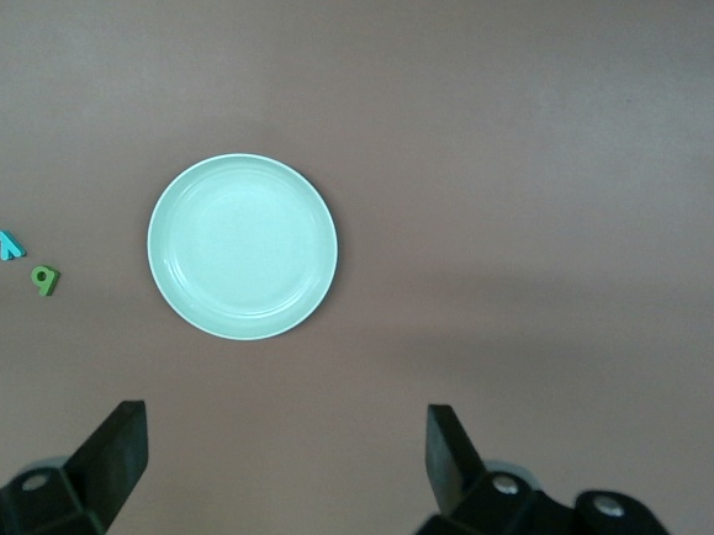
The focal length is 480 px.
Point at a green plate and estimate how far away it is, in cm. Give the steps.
Location: (242, 247)
Opposite edges: (147, 247), (338, 247)
Apparent span = 338 - 147 = 191 px
Actual span ≈ 20.1 cm
Depth = focal length * actual span / apparent span = 480 * 20.1 / 191 = 50.5 cm
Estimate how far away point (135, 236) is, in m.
0.525
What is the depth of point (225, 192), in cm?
50.8
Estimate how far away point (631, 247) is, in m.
0.521
